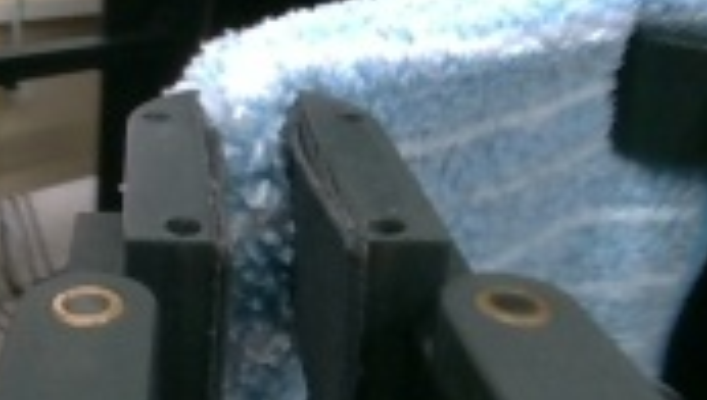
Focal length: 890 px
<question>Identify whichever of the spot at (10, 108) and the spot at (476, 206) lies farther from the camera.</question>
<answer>The spot at (10, 108).</answer>
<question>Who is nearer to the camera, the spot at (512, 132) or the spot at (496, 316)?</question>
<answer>The spot at (496, 316).</answer>
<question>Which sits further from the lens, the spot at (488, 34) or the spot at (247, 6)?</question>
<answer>The spot at (247, 6).</answer>
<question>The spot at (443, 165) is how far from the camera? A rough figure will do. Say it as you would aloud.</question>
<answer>One hundred thirty-nine millimetres.</answer>
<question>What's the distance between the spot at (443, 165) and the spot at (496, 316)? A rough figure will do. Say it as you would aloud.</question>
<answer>Sixty-six millimetres.</answer>
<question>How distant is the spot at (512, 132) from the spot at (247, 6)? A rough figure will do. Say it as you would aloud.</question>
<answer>One thousand three hundred thirty-three millimetres.</answer>
